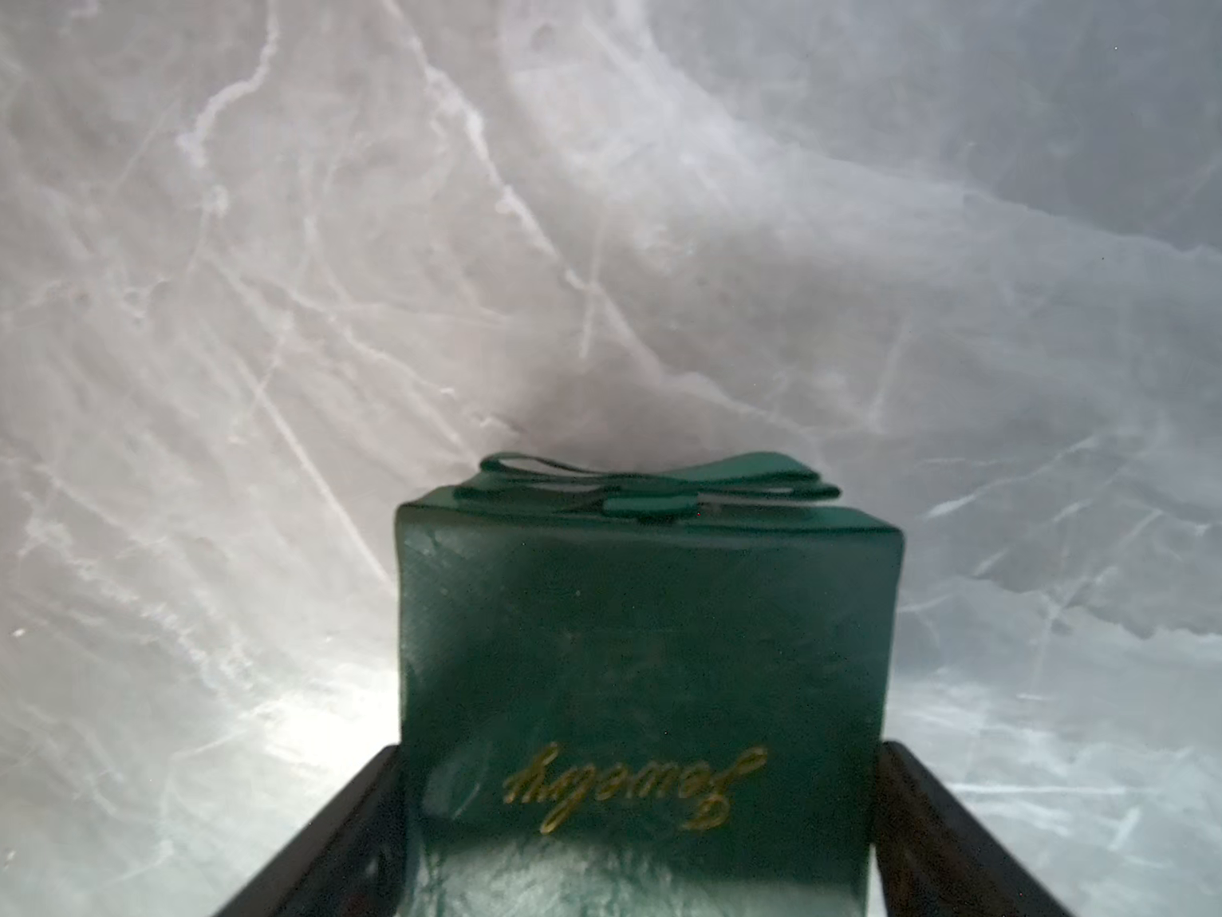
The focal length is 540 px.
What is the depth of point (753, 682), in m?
0.090
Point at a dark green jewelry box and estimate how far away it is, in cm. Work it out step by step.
Position in the image: (645, 640)
Opposite edges: (403, 705), (883, 705)
Apparent span = 883 - 403 = 480 px
Actual span ~ 8.0 cm
Distance = focal length * actual span / apparent span = 540 * 8.0 / 480 = 9.0 cm
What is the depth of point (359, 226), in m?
0.119
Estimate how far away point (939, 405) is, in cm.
12.2
